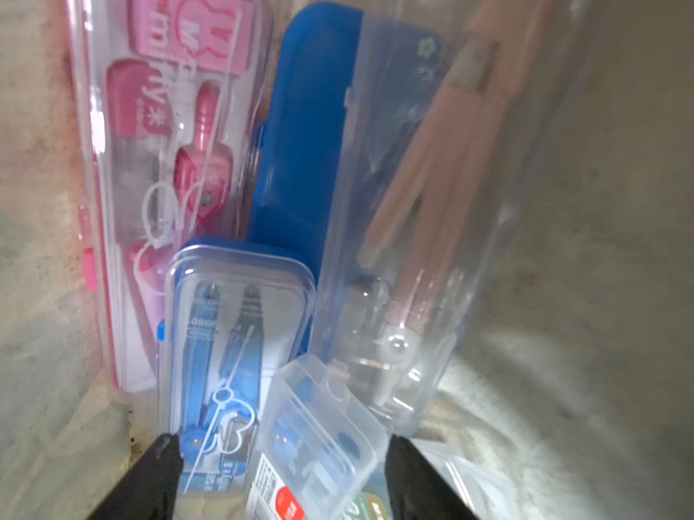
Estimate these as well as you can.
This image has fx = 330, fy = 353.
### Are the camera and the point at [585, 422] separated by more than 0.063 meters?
Yep.

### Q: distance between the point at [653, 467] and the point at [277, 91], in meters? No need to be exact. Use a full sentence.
The distance of the point at [653, 467] from the point at [277, 91] is about 0.15 meters.

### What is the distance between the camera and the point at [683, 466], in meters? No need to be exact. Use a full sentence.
In this image, the depth of the point at [683, 466] is roughly 0.10 meters.

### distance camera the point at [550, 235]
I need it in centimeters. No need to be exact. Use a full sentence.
Along the camera's viewing axis, the point at [550, 235] is 11 centimeters out.

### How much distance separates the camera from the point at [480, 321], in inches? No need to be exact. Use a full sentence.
The camera is separated from the point at [480, 321] by 5 inches.

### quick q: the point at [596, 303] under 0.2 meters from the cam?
Yep.

